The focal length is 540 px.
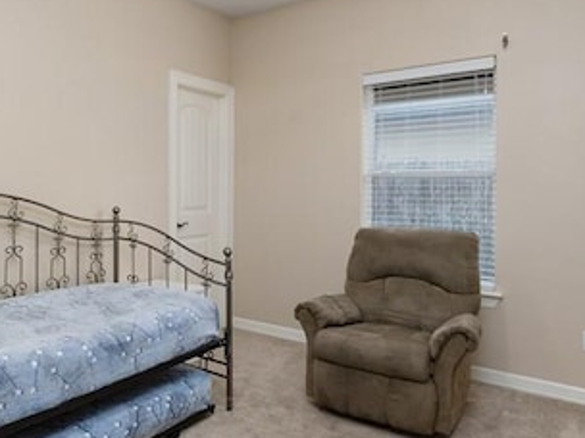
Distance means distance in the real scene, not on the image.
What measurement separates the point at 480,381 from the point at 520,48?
2.13m

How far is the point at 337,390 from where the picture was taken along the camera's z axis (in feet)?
9.83

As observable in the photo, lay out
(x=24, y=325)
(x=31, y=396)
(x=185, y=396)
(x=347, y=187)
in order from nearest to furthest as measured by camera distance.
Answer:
(x=31, y=396), (x=24, y=325), (x=185, y=396), (x=347, y=187)

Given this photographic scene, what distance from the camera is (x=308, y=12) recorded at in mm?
4250

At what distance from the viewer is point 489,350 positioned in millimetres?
3657

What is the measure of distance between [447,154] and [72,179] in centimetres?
253

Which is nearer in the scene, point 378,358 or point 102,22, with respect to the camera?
point 378,358

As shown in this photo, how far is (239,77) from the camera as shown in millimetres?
4604

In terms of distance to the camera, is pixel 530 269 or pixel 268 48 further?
pixel 268 48

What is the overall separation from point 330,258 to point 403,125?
3.77 feet

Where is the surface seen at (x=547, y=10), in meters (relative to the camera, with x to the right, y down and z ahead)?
(1.52, -1.27, 3.35)

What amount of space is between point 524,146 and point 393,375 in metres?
1.68

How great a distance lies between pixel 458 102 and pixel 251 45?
183 cm

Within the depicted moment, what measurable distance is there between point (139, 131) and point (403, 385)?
238 cm

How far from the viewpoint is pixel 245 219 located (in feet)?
15.3

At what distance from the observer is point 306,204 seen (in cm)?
434

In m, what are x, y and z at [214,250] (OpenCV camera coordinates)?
(-0.69, 0.26, 4.64)

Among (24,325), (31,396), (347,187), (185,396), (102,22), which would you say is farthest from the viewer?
(347,187)

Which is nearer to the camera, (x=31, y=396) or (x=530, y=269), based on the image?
(x=31, y=396)

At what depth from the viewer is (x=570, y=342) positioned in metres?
3.42

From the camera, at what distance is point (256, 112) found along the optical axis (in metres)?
4.54

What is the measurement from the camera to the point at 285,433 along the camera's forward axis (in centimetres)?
283

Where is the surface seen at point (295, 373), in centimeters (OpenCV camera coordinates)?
(0, 103, 371)
